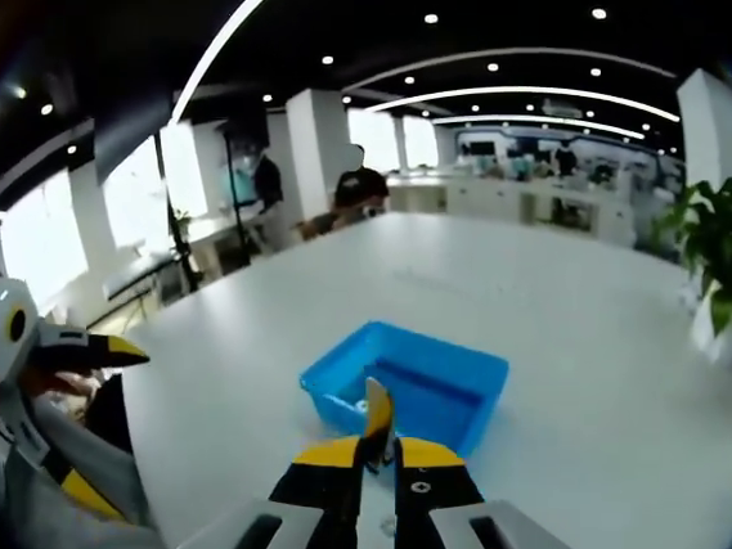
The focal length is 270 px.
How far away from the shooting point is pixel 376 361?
1.043 feet

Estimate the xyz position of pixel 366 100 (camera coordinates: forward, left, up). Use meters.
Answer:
(4.440, 0.038, 3.342)

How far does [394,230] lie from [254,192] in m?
1.27

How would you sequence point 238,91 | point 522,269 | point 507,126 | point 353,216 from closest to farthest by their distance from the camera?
point 522,269 → point 353,216 → point 238,91 → point 507,126

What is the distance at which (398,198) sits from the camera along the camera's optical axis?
3.50m

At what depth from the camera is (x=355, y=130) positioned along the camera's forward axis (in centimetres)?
466.9

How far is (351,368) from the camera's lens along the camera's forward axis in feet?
0.97

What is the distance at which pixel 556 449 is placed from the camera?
16.3 centimetres

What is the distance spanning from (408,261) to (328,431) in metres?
0.46

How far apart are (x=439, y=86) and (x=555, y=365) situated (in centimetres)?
514.8

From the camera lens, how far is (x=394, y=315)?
16.70 inches

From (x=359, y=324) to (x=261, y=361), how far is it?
158mm

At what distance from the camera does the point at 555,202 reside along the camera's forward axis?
3.53m

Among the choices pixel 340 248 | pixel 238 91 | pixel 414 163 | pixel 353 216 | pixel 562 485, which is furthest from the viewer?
pixel 414 163

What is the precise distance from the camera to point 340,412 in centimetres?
21.6

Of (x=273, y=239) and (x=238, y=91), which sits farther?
(x=238, y=91)

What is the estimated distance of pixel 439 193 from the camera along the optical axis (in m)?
3.45

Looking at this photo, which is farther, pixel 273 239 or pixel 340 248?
pixel 273 239

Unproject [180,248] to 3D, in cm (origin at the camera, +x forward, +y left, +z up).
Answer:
(80.8, 66.2, 10.9)

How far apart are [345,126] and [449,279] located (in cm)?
402.7

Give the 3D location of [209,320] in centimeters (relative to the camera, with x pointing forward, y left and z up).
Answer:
(49.4, 32.9, -8.9)

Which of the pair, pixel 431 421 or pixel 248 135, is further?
pixel 248 135

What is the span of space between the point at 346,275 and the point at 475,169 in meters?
5.12
